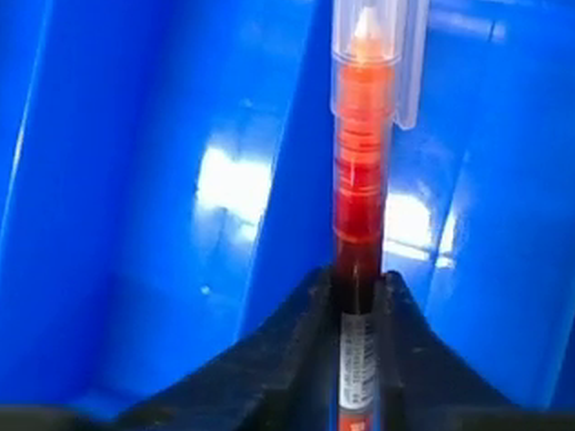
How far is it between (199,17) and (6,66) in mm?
88

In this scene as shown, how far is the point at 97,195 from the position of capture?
260mm

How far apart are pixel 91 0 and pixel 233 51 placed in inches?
2.03

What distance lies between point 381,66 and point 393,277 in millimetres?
45

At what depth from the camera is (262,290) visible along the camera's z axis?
203 millimetres

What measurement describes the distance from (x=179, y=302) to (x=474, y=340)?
4.31 inches

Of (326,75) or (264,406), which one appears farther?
(326,75)

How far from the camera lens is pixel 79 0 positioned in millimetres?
227

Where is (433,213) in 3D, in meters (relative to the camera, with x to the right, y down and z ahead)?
(0.049, -0.001, 0.235)

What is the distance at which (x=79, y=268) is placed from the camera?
0.860 ft

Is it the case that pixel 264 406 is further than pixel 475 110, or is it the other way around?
pixel 475 110

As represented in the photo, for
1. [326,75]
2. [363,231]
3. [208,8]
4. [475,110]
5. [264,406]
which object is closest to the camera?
[264,406]

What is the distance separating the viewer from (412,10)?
10.8cm

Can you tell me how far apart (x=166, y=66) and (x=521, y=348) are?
0.160m

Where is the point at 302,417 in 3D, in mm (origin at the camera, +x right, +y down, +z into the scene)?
(2, 28, 101)

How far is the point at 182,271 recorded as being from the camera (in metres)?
0.272

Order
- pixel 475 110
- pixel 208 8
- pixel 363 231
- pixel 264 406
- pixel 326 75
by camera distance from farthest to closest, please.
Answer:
pixel 208 8, pixel 475 110, pixel 326 75, pixel 363 231, pixel 264 406

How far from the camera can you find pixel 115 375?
28.4 centimetres

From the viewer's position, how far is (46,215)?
9.46 inches

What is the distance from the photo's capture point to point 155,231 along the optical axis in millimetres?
275

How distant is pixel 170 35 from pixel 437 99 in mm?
102

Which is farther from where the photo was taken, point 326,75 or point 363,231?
point 326,75

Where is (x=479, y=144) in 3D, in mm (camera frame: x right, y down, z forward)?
(63, -23, 228)
